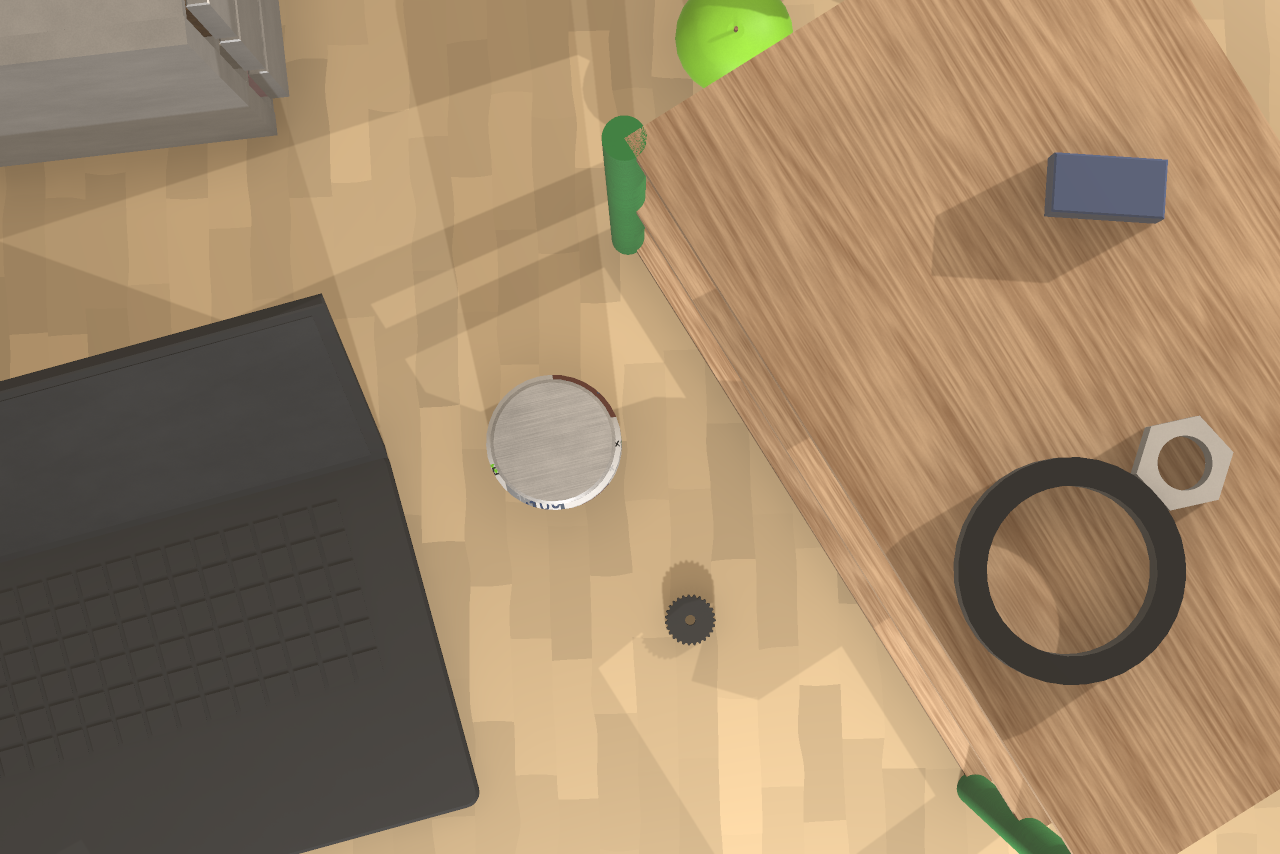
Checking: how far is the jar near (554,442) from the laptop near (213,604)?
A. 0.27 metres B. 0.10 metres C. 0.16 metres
A
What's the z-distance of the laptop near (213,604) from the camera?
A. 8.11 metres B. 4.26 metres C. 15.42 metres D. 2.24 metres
D
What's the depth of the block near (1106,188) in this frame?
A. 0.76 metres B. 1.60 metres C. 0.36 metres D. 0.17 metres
B
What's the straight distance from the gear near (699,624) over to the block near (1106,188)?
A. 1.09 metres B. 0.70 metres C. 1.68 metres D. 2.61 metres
B
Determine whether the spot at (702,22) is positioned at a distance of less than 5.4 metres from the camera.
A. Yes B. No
A
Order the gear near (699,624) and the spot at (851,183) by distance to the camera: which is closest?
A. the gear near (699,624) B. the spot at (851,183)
B
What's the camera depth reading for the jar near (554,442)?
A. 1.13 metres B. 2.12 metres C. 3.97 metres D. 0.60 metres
B
